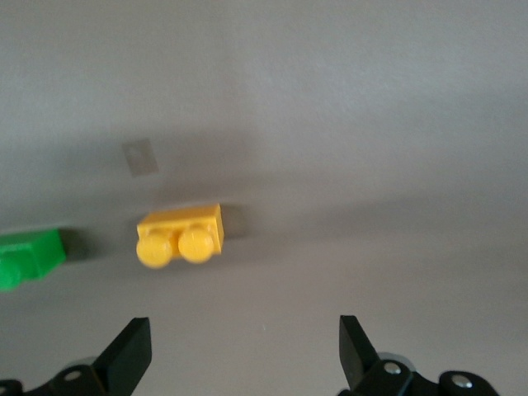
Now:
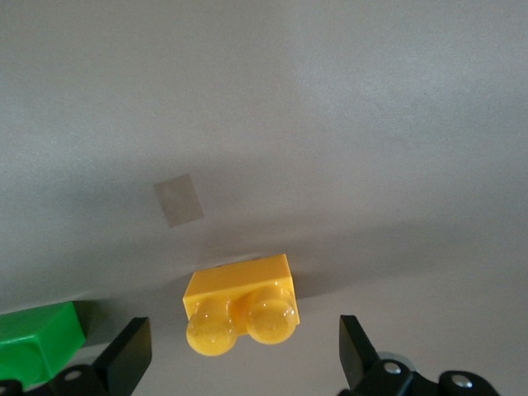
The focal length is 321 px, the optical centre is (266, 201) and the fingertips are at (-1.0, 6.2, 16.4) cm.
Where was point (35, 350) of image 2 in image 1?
[29, 255]
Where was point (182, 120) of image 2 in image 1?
[146, 98]
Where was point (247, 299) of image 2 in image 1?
[183, 231]
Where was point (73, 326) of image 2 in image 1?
[57, 246]
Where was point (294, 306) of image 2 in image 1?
[216, 238]
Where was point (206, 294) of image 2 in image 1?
[154, 224]
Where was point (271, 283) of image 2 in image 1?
[201, 221]
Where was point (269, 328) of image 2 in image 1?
[193, 250]
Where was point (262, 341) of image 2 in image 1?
[188, 259]
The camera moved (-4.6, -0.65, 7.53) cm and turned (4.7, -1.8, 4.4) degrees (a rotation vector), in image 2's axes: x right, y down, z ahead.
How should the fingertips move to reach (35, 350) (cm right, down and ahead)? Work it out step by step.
Match in image 1: (29, 255)
Lens distortion: small
With the camera's turn undone = (29, 255) rotated by (-4.7, 1.8, -4.4) degrees = (46, 299)
Disparity in y = 299 - 350 = -51 px
Pixels from centre = 299 - 201 = 98 px
Depth = (focal length * move down - pixels from centre * move ahead) / disparity = (321 * (-0.65) - 98 * 7.53) / (-51) = (-208.65 - 737.94) / (-51) = -946.59 / (-51) = 18.6 cm
Right of the camera ~ -13.6 cm
Down from the camera ~ 8.7 cm
From the fingertips = (right, down, depth) - fingertips = (-13.6, 8.7, 18.6) - (-1.0, 6.2, 16.4) = (-12.6, 2.5, 2.2) cm
Between the fingers? no
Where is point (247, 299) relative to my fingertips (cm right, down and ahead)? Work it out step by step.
Match in image 1: (183, 231)
Lens distortion: small
With the camera's turn undone = (183, 231) rotated by (-4.7, 1.8, -4.4) degrees = (196, 263)
Disparity in x = 196 - 247 = -51 px
Pixels from centre = 196 - 266 = -70 px
Depth = (focal length * move right - pixels from centre * move ahead) / disparity = (321 * (-4.6) - (-70) * 7.53) / (-51) = (-1476.6 - (-527.1)) / (-51) = -949.5 / (-51) = 18.6 cm
Right of the camera = (x - centre x) * depth / focal length = (247 - 266) * 18.6 / 321 = -1.1 cm
Down from the camera = (y - centre y) * depth / focal length = (299 - 201) * 18.6 / 321 = 5.7 cm
From the fingertips = (right, down, depth) - fingertips = (-1.1, 5.7, 18.6) - (-1.0, 6.2, 16.4) = (-0.1, -0.5, 2.2) cm
Between the fingers? no
